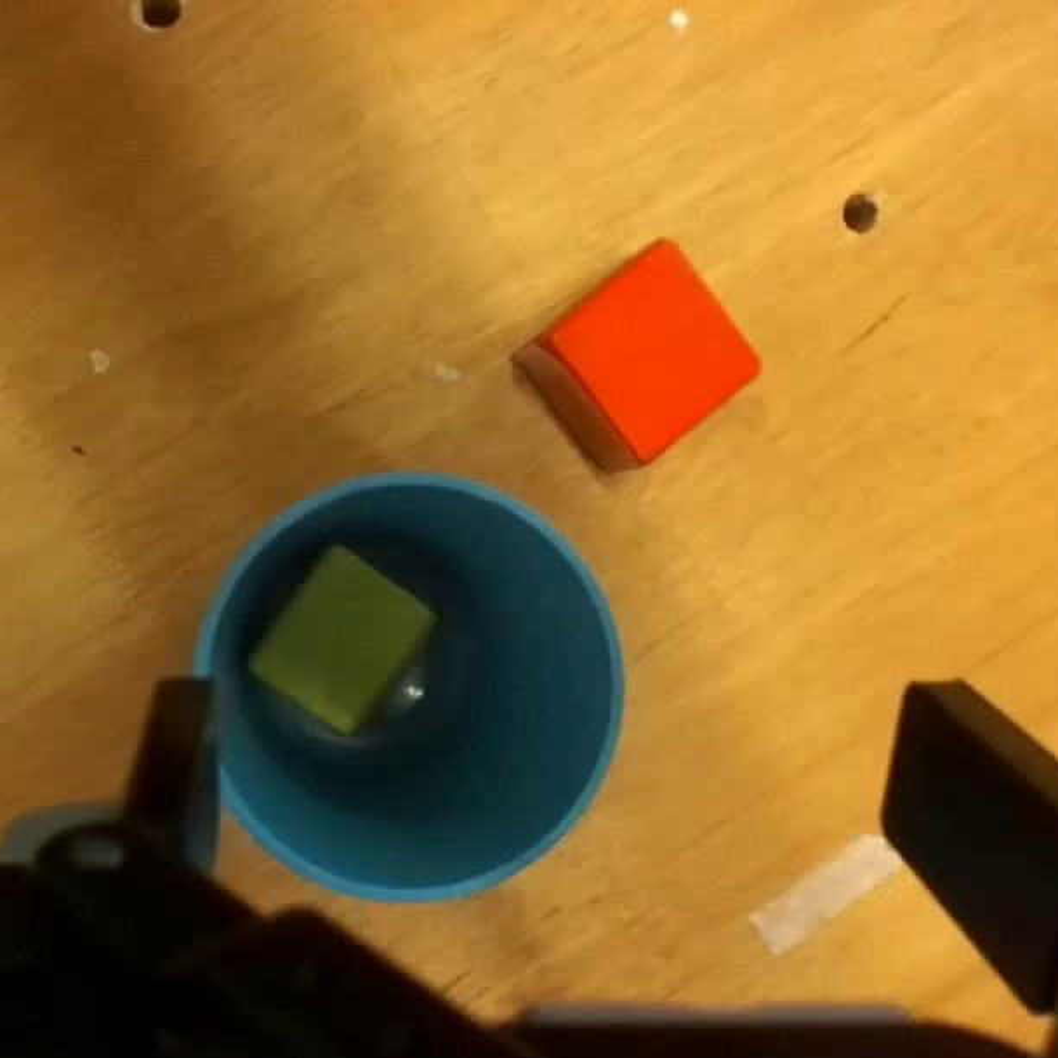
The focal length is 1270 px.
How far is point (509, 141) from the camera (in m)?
0.330
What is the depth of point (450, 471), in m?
0.332
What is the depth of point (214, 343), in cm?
32.7
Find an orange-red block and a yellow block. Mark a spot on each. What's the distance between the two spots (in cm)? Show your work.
Orange-red block: pixel (652, 357), depth ≈ 30.2 cm
Yellow block: pixel (344, 641), depth ≈ 29.1 cm
Difference in the image plane ≈ 9.9 cm
Depth difference = 30.2 - 29.1 = 1.1 cm
Distance = √(difference in the image plane² + depth difference²) = √(9.9² + 1.1²) = 10.0 cm
